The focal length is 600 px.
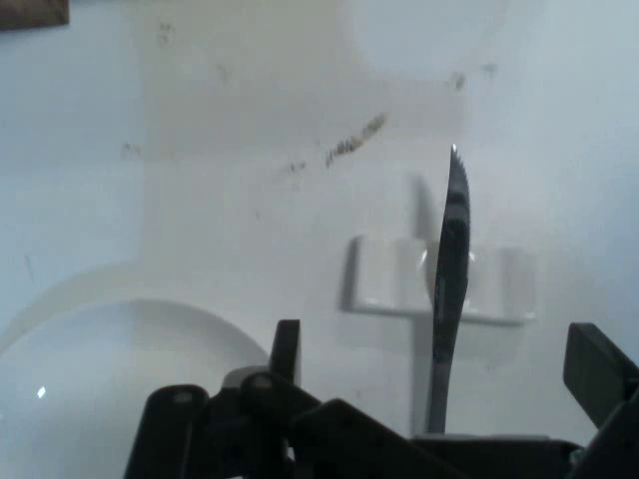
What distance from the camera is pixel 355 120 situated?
1.191 ft

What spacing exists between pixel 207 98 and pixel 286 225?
9.0 centimetres

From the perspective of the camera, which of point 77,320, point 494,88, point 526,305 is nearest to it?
point 77,320

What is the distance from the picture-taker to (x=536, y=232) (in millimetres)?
360

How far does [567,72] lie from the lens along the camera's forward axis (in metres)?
0.374

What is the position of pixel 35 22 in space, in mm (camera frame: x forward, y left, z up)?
(355, 166, 126)

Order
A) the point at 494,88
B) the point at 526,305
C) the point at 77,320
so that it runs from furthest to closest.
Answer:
1. the point at 494,88
2. the point at 526,305
3. the point at 77,320

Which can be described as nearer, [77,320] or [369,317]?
[77,320]

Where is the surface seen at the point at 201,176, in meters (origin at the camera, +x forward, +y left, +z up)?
(0.354, 0.070, 0.037)

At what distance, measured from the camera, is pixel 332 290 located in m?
0.349

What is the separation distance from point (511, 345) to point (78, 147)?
0.276m

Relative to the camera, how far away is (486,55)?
372mm

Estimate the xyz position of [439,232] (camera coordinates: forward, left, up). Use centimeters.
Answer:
(35.7, -7.1, 0.4)

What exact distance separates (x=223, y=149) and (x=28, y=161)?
0.363 ft

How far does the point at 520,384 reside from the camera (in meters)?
0.348

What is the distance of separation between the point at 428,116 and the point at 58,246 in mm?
229

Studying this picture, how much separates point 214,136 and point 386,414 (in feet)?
0.622

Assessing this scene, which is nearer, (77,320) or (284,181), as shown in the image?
(77,320)

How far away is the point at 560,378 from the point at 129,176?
27.5 cm

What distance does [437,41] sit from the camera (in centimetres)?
37.2

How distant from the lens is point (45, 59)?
0.359 meters

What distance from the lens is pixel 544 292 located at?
0.355 metres

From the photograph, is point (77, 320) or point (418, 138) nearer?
point (77, 320)
